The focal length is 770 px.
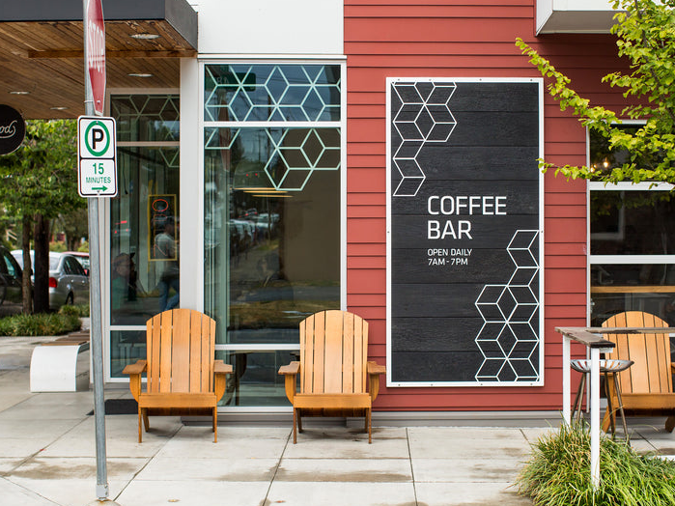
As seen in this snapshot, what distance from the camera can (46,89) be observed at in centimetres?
945

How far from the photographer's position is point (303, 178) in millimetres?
7609

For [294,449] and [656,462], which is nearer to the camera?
[656,462]

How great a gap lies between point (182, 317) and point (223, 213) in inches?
43.8

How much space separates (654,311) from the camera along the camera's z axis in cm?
758

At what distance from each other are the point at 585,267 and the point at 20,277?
1244cm

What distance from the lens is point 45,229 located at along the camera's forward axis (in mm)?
16239

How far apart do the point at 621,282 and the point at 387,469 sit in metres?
3.16

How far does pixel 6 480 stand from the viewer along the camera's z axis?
5943 millimetres

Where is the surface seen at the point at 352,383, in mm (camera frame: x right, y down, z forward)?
(146, 1210, 7144)

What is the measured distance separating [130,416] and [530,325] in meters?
4.10

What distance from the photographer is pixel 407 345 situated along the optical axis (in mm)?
7470

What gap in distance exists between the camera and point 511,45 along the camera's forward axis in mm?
7433

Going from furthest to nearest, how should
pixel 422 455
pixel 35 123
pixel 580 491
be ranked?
pixel 35 123 → pixel 422 455 → pixel 580 491

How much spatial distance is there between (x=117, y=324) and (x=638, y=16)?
641 cm

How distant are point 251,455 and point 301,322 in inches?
53.7

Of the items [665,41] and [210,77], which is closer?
[665,41]

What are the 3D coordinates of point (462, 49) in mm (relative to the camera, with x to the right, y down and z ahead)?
(1222, -1993, 7434)

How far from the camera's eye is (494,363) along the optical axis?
745cm

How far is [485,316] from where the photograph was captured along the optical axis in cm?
744

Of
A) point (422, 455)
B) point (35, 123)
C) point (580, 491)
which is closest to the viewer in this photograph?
point (580, 491)

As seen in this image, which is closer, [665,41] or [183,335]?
[665,41]

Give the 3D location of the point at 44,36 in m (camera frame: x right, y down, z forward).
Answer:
(-2.59, -1.92, 6.84)
